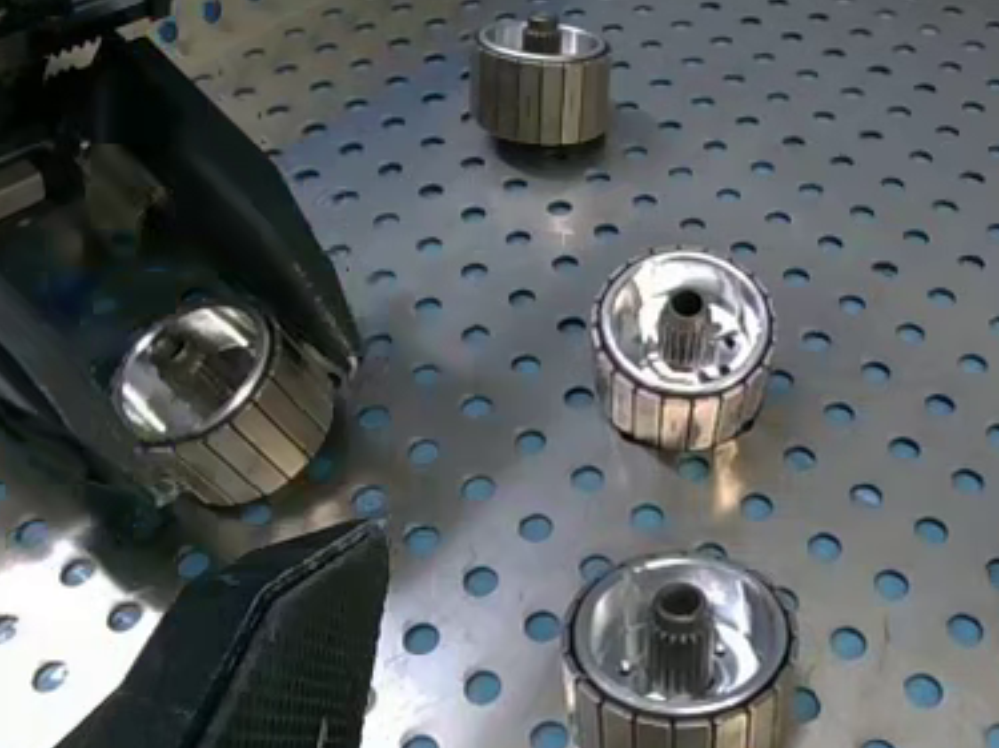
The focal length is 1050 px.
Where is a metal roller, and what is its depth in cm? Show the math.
Pixel: (677, 653)
Opposite edges: (568, 682), (781, 682)
Apparent span = 781 - 568 = 213 px
Real span ≈ 3.2 cm
Depth = focal length × real span / apparent span = 1050 × 3.2 / 213 = 15.8 cm
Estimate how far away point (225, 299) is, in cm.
20.0
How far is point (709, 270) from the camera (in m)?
0.209
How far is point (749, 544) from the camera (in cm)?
20.2
